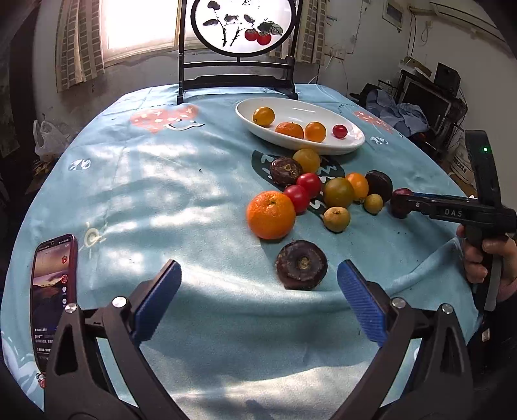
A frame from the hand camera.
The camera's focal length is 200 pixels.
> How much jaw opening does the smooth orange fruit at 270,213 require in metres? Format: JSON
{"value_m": 0.04}
